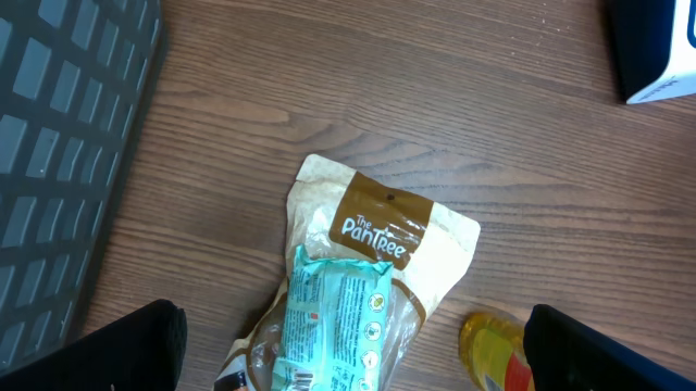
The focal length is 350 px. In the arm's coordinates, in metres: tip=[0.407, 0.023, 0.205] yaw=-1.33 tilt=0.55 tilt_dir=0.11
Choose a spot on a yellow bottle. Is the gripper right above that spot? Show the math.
Yellow bottle: pixel (492, 351)
Where the gripper would land: (330, 264)
Offset right in the image ≈ 0.117 m
Offset up in the image ≈ -0.063 m
Image right, in the arm's axes = (cos(yaw), sin(yaw)) = (cos(-1.33), sin(-1.33)) = (0.238, -0.971)
Image up, in the arm's axes = (-sin(yaw), cos(yaw)) = (0.971, 0.238)
Move = offset right × image right + offset up × image up = 0.117 × (0.238, -0.971) + (-0.063) × (0.971, 0.238) = (-0.033, -0.129) m
Goal = tip + move = (0.407, 0.023) + (-0.033, -0.129) = (0.374, -0.106) m
Length of the move = √((-0.033)² + (-0.129)²) = 0.133 m
Lined up (within 0.02 m)? 0.133 ≥ 0.02, so no
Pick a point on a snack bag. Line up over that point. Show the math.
Snack bag: pixel (361, 221)
Where the gripper would land: (330, 264)
Offset right in the image ≈ 0.024 m
Offset up in the image ≈ 0.031 m
Image right, in the arm's axes = (cos(yaw), sin(yaw)) = (cos(-1.33), sin(-1.33)) = (0.238, -0.971)
Image up, in the arm's axes = (-sin(yaw), cos(yaw)) = (0.971, 0.238)
Move = offset right × image right + offset up × image up = 0.024 × (0.238, -0.971) + 0.031 × (0.971, 0.238) = (0.036, -0.016) m
Goal = tip + move = (0.407, 0.023) + (0.036, -0.016) = (0.443, 0.007) m
Length of the move = √(0.036² + (-0.016)²) = 0.039 m
Already lined up (within 0.02 m)? 0.039 ≥ 0.02, so no
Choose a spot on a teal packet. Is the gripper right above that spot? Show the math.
Teal packet: pixel (330, 354)
Where the gripper would land: (330, 264)
Offset right in the image ≈ 0.001 m
Offset up in the image ≈ -0.063 m
Image right, in the arm's axes = (cos(yaw), sin(yaw)) = (cos(-1.33), sin(-1.33)) = (0.238, -0.971)
Image up, in the arm's axes = (-sin(yaw), cos(yaw)) = (0.971, 0.238)
Move = offset right × image right + offset up × image up = 0.001 × (0.238, -0.971) + (-0.063) × (0.971, 0.238) = (-0.061, -0.016) m
Goal = tip + move = (0.407, 0.023) + (-0.061, -0.016) = (0.346, 0.007) m
Length of the move = √((-0.061)² + (-0.016)²) = 0.063 m
Lined up (within 0.02 m)? 0.063 ≥ 0.02, so no
